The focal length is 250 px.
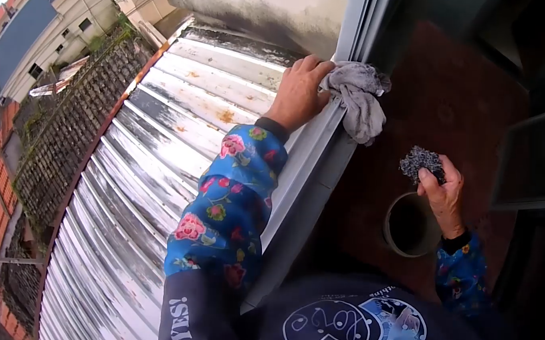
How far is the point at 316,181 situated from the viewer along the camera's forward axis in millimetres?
462

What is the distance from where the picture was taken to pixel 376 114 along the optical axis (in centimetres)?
43.3

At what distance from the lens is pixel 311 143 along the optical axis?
477 mm

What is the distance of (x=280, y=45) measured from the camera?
1.798 m

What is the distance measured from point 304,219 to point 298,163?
0.349ft

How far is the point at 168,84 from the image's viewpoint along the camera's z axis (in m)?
1.985

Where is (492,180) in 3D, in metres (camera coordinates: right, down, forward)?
(1.429, 0.106, 1.150)

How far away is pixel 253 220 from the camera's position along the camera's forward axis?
0.312m

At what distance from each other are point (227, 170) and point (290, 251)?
234 millimetres

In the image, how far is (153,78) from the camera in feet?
6.708

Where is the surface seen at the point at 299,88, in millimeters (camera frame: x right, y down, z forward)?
(39, -122, 354)

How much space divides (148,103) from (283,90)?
201.8 cm

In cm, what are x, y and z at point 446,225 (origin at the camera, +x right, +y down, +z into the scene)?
(26.4, 9.2, 30.6)

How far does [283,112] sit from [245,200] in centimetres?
13.7

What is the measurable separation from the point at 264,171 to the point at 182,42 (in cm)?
237.3

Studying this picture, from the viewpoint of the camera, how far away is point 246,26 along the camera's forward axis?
1707 mm

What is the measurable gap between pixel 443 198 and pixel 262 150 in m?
0.273

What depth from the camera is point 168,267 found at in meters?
0.242

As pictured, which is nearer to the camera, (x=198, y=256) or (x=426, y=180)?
(x=198, y=256)
